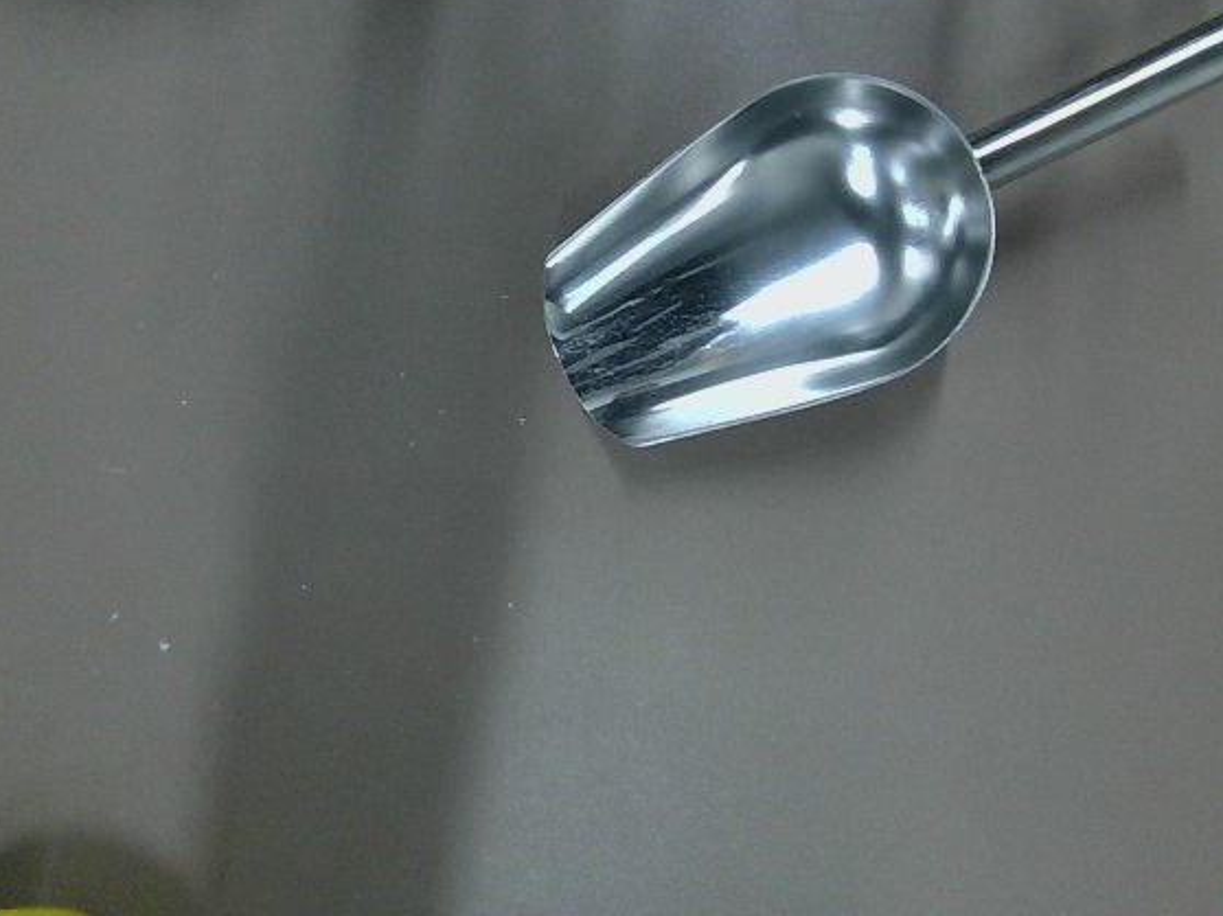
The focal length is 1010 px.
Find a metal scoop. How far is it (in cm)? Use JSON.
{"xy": [772, 292], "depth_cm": 32.9}
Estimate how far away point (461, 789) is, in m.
0.348
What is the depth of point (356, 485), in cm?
34.8
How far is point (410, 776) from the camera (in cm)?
34.7
